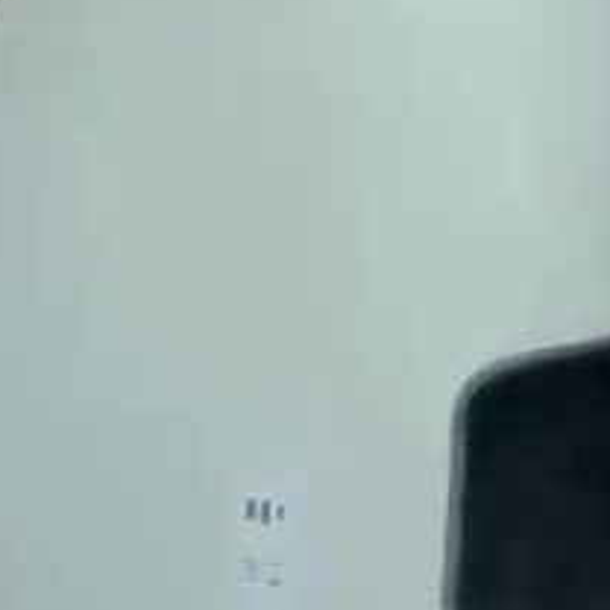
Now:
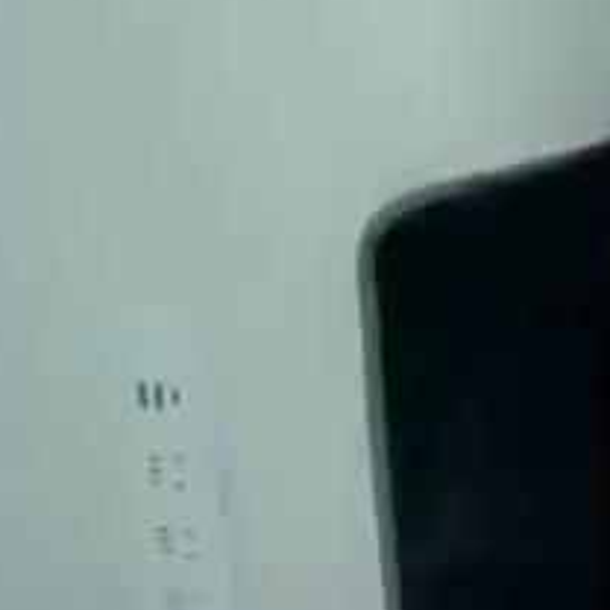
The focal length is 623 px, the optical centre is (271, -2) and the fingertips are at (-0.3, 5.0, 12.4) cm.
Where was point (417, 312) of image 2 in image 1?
[499, 457]
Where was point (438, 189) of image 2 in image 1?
[527, 360]
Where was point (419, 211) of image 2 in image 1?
[511, 376]
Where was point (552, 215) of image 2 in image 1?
out of view
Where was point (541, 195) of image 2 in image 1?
out of view
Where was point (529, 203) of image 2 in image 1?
[604, 376]
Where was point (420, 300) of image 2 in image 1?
[505, 453]
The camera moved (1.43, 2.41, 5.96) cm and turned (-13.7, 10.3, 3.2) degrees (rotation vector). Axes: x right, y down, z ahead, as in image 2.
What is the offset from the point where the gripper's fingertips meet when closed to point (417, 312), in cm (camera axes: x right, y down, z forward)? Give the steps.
Match in image 1: (499, 457)
Lens distortion: too large to triangulate
Estimated depth ≈ 21.7 cm
Right of the camera ≈ 5.7 cm
Down from the camera ≈ 12.3 cm
From the fingertips = (right, down, depth) - fingertips = (5.7, 12.3, 21.7) - (-0.3, 5.0, 12.4) = (6.0, 7.3, 9.3) cm
If I closed now, would that point be between the fingertips? no
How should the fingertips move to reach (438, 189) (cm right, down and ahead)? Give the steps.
Match in image 1: (527, 360)
Lens distortion: too large to triangulate
Estimated depth ≈ 23.7 cm
Right of the camera ≈ 6.8 cm
Down from the camera ≈ 7.7 cm
From the fingertips = (right, down, depth) - fingertips = (6.8, 7.7, 23.7) - (-0.3, 5.0, 12.4) = (7.1, 2.7, 11.3) cm
If I closed now, would that point be between the fingertips? no
